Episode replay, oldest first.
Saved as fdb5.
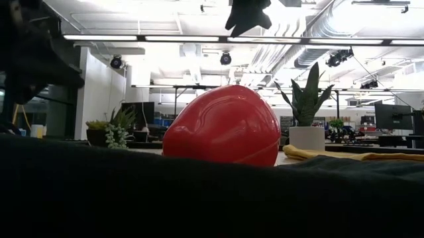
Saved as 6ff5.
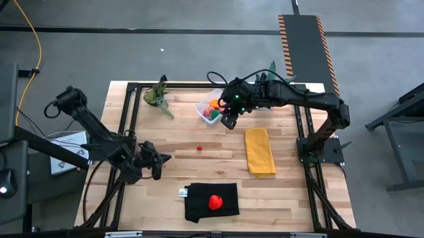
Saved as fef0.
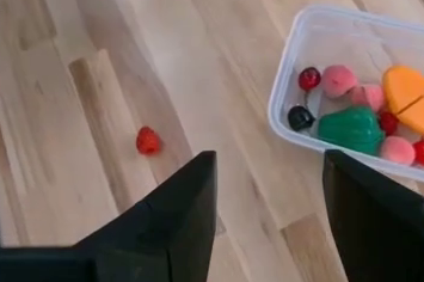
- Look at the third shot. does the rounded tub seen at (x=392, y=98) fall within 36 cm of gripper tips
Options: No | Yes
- Yes
